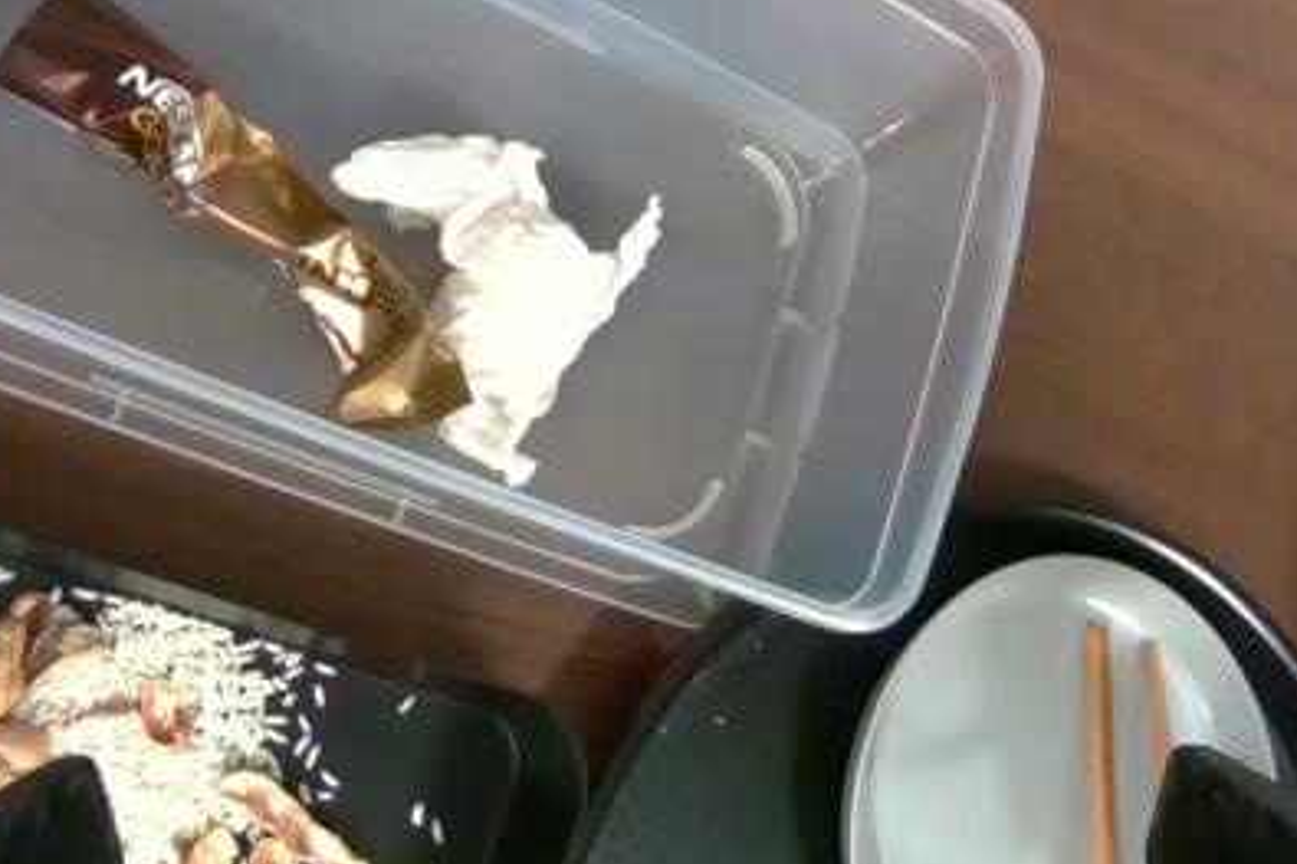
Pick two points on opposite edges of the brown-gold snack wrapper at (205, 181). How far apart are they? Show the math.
Physical span ≈ 14.5 cm
Opposite edges: (36, 14), (442, 416)
Apparent span = √((442 − 36)² + (416 − 14)²) = 571 px
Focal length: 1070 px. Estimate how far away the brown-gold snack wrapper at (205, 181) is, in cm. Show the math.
Distance from the camera = focal length × physical span / apparent span = 1070 × 14.5 / 571 = 27.2 cm
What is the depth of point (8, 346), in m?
0.296
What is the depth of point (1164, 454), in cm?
44.2
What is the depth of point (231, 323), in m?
0.319
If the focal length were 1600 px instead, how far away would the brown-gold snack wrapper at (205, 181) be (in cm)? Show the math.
Distance from the camera = focal length × physical span / apparent span = 1600 × 14.5 / 571 = 40.6 cm
